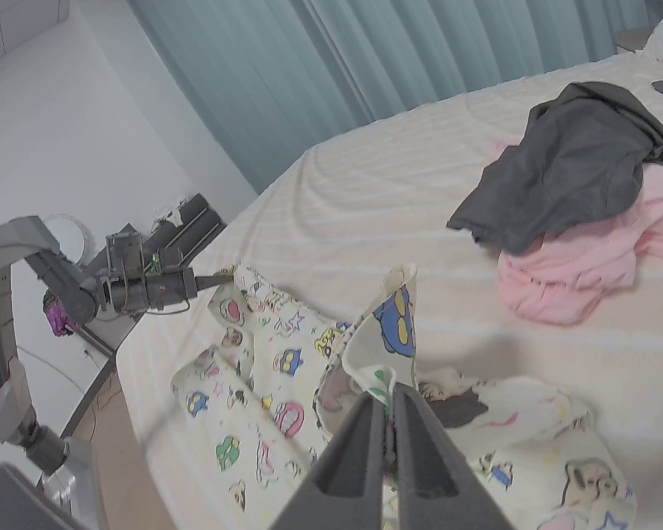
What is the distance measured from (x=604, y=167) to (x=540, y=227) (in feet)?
0.273

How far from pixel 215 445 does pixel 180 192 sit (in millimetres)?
2576

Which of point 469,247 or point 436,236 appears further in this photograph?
point 436,236

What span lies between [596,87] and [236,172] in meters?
2.846

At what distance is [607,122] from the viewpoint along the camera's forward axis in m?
0.185

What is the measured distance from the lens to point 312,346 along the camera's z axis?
36.0cm

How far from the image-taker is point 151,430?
46.3 centimetres

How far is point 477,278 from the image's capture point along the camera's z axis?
301 millimetres

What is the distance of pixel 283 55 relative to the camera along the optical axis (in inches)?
57.65

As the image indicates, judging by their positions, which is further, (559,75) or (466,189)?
(559,75)

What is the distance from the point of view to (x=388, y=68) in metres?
1.234

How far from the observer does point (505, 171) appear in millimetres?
245

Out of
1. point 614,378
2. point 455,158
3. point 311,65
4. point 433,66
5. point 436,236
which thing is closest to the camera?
point 614,378

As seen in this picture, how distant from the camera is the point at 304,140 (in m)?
1.914

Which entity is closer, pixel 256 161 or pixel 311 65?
pixel 311 65

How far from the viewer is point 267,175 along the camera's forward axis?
2469 mm

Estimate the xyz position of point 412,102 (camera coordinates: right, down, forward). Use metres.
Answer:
(0.414, -0.881, 1.311)

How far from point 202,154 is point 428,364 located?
278.1cm

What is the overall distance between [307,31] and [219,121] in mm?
1291

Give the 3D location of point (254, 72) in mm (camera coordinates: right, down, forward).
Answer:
(-582, -1306, 1674)

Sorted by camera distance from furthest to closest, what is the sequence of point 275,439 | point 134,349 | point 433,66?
point 433,66, point 134,349, point 275,439

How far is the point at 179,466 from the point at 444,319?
17.41 inches

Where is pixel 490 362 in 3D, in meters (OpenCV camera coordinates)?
(0.144, 0.093, 0.225)
